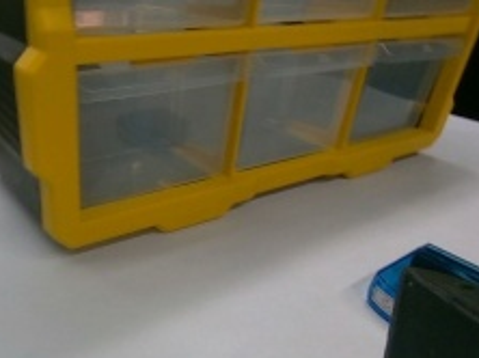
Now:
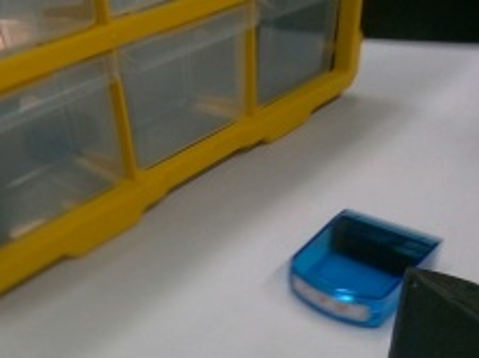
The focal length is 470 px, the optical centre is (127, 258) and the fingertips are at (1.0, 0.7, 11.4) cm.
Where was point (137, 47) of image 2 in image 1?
[270, 55]
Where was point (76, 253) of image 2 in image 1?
[164, 228]
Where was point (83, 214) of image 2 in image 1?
[178, 194]
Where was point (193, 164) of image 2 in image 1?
[281, 177]
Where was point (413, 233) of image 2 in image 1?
out of view
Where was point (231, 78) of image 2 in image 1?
[329, 111]
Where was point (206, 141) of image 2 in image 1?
[296, 160]
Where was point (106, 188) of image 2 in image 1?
[201, 178]
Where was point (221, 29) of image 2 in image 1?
[342, 59]
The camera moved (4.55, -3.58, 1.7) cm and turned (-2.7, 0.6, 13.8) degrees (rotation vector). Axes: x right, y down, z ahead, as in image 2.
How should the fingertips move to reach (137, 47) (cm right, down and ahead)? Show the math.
Same point in image 1: (270, 55)
Lens distortion: small
With the camera's turn undone = (270, 55) rotated by (2.7, -0.6, -13.8) degrees = (212, 0)
Parallax in x = 212 − 137 = 75 px
Pixels from centre = 212 − 127 = 85 px
Depth = (focal length × move right − pixels from centre × move ahead) ÷ parallax = (470 × 4.55 − 85 × 1.7) ÷ 75 = (2138.5 − 144.5) ÷ 75 = 1994 ÷ 75 = 26.6 cm
Right of the camera = (x − centre x) × depth ÷ focal length = (137 − 127) × 26.6 ÷ 470 = 0.6 cm
Down from the camera = (y − centre y) × depth ÷ focal length = (47 − 258) × 26.6 ÷ 470 = -11.9 cm
From the fingertips = (right, down, depth) − fingertips = (0.6, -11.9, 26.6) − (1.0, 0.7, 11.4) = (-0.4, -12.6, 15.2) cm
Would the fingertips close on that exact spot? no
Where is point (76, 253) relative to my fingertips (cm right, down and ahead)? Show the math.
Same point in image 1: (164, 228)
Lens distortion: small
With the camera's turn undone = (164, 228) rotated by (2.7, -0.6, -13.8) degrees = (148, 199)
Parallax in x = 148 − 76 = 72 px
Pixels from centre = 148 − 127 = 21 px
Depth = (focal length × move right − pixels from centre × move ahead) ÷ parallax = (470 × 4.55 − 21 × 1.7) ÷ 72 = (2138.5 − 35.7) ÷ 72 = 2102.8 ÷ 72 = 29.2 cm
Right of the camera = (x − centre x) × depth ÷ focal length = (76 − 127) × 29.2 ÷ 470 = -3.2 cm
Down from the camera = (y − centre y) × depth ÷ focal length = (253 − 258) × 29.2 ÷ 470 = -0.3 cm
From the fingertips = (right, down, depth) − fingertips = (-3.2, -0.3, 29.2) − (1.0, 0.7, 11.4) = (-4.2, -1.0, 17.8) cm
Would the fingertips close on that exact spot? no
